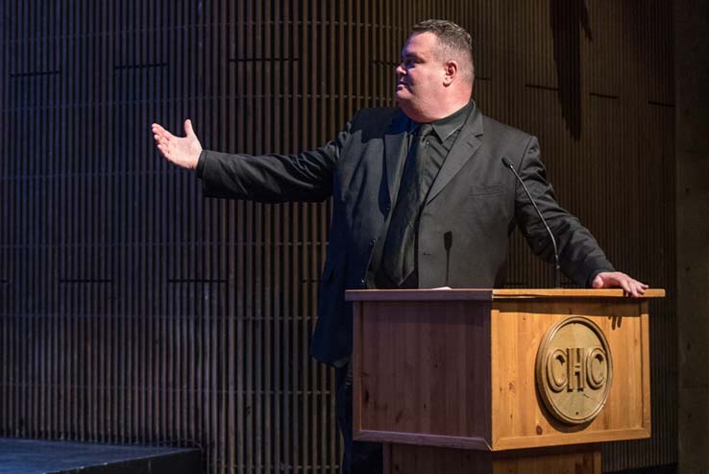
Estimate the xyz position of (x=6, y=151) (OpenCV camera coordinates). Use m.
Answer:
(-1.82, -0.45, 13.22)

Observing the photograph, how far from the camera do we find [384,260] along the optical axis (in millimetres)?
6789

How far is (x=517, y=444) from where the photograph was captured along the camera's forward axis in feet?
19.0

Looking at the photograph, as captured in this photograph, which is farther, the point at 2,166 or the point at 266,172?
the point at 2,166

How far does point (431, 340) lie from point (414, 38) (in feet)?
4.24

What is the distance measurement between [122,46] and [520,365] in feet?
23.6

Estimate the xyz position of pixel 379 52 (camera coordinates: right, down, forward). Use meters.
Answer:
(0.13, -0.91, 12.41)

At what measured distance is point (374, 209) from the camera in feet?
22.6

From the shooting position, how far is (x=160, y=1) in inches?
496

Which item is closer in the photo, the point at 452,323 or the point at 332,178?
the point at 452,323

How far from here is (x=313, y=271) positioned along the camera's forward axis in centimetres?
1212

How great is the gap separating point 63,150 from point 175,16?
38.3 inches

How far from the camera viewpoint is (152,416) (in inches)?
486

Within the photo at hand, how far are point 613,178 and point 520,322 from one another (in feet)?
30.5

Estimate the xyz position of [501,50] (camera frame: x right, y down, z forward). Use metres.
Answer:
(0.80, -1.01, 13.71)

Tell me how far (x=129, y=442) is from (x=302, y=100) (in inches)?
73.9

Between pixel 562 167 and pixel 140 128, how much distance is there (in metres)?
2.89

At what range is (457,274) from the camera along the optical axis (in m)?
6.79

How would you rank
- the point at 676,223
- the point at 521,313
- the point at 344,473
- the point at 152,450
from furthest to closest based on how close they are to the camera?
the point at 676,223 → the point at 152,450 → the point at 344,473 → the point at 521,313

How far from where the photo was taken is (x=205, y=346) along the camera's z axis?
483 inches

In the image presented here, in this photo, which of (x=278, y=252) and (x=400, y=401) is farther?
(x=278, y=252)

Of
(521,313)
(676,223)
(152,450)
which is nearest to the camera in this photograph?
(521,313)

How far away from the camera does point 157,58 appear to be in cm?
1259
